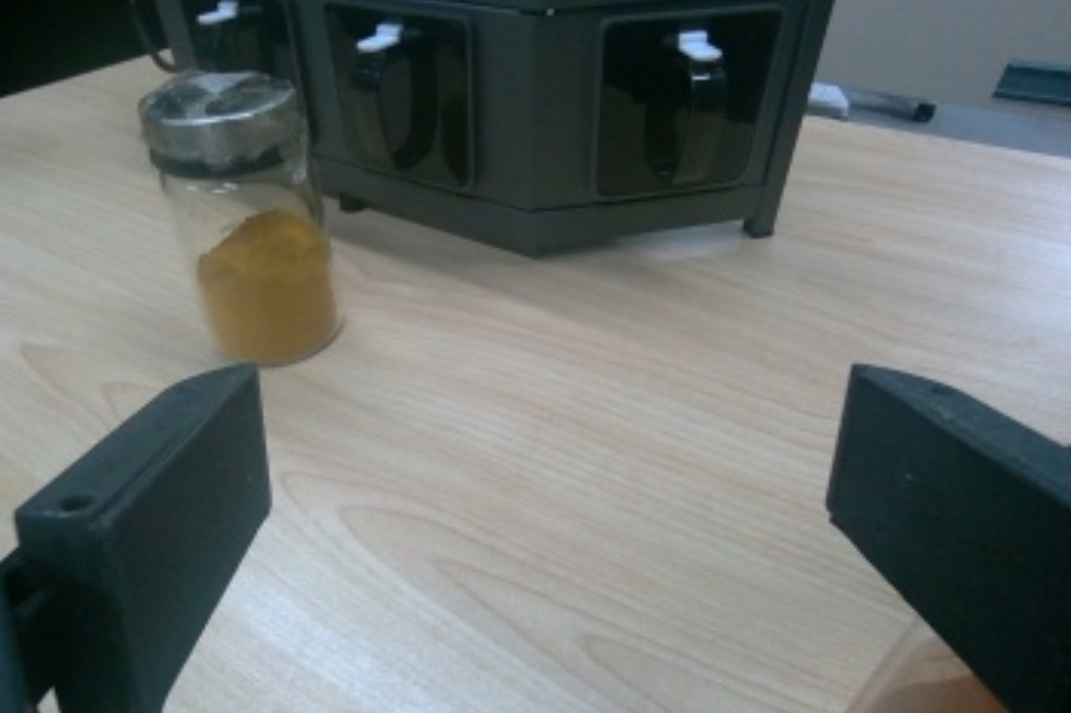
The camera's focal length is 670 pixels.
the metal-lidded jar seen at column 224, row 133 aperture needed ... 5.5 centimeters
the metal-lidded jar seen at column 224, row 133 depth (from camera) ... 22.5 centimeters
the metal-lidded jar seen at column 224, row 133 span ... 11.5 centimeters
